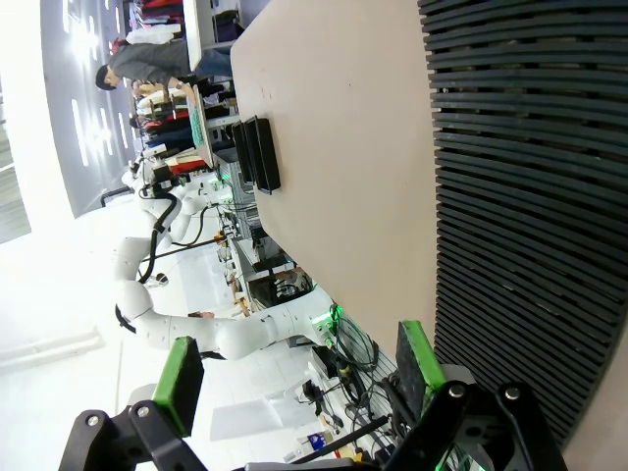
depth at the long black ribbed rack seen at [530, 196]	0.7 ft
the surface at [18, 366] camera depth	10.7 ft
nearer to lens (the surface at [11, 187] / the surface at [218, 199])	the surface at [218, 199]
viewer distance to the surface at [190, 272]	9.3 ft
camera range to the surface at [45, 450]	7.6 ft
